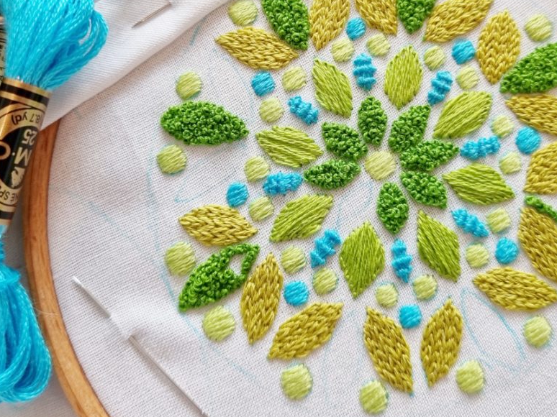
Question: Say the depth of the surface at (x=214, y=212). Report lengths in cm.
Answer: roughly 20.2 centimeters

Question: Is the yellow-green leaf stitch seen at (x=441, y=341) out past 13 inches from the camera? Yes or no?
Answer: no

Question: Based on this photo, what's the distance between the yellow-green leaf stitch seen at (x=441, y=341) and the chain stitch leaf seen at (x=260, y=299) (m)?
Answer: roughly 0.033 meters

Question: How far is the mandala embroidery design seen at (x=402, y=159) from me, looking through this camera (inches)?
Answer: roughly 8.1 inches

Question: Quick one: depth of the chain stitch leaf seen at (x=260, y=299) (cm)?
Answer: roughly 20.0 centimeters

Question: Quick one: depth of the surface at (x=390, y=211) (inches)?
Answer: roughly 8.0 inches

